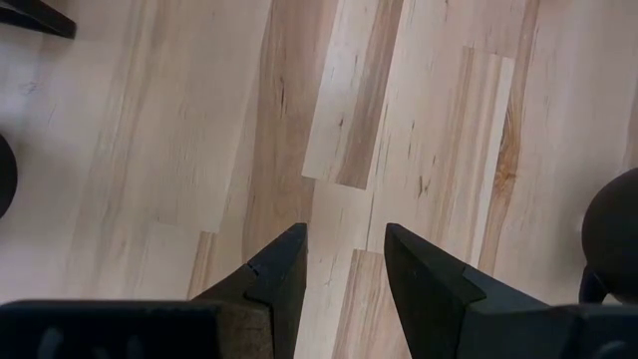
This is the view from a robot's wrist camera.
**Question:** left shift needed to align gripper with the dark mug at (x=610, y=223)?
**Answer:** nope

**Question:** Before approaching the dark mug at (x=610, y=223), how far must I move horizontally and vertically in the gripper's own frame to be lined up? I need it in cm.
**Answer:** You'd move 16 centimeters to the right and 3 centimeters down.

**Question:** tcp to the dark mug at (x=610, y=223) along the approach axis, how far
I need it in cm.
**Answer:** Something like 8 centimeters.

